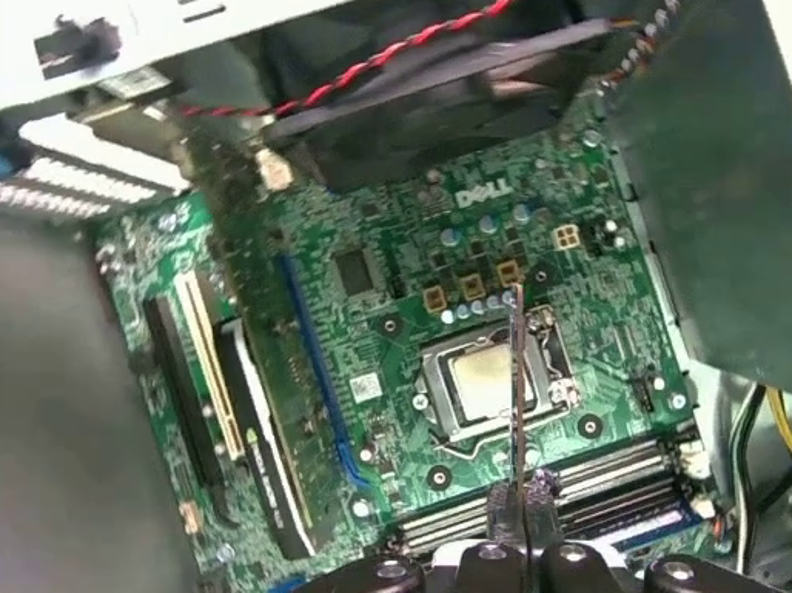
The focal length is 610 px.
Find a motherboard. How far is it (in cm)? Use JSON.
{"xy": [318, 333], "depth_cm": 28.8}
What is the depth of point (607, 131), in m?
0.30
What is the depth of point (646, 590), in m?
0.10
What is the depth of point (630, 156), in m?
0.29
